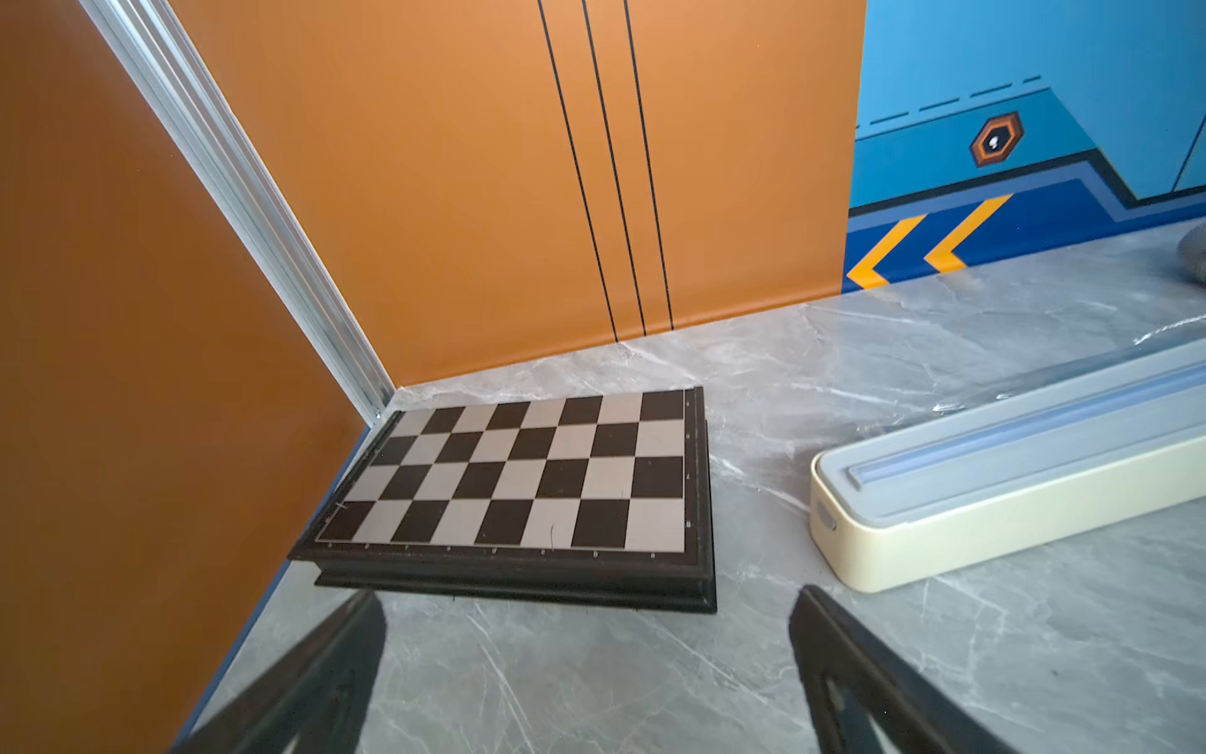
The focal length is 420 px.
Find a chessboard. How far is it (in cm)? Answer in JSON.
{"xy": [529, 498], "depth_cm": 30.5}
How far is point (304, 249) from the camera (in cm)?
48.1
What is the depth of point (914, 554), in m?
0.217
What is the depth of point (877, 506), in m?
0.214
